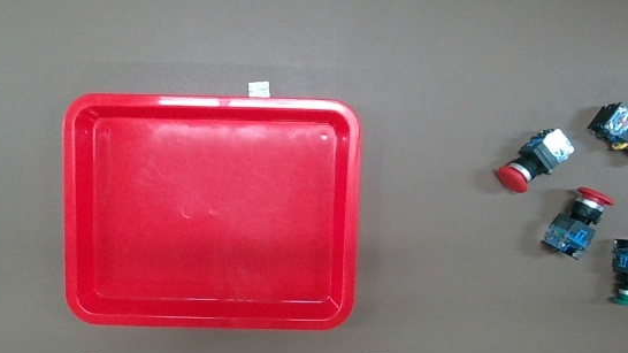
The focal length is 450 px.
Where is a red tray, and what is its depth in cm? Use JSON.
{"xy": [212, 207], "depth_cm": 52.9}
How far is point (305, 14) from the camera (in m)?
0.510
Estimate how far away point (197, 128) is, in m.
0.520
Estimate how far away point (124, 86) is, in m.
0.517
